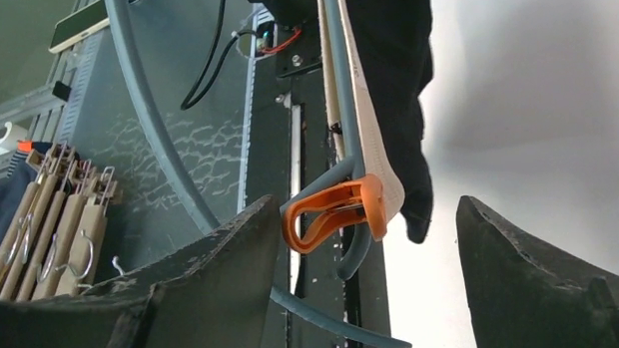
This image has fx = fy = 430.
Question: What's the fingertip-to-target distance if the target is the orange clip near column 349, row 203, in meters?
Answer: ~0.006m.

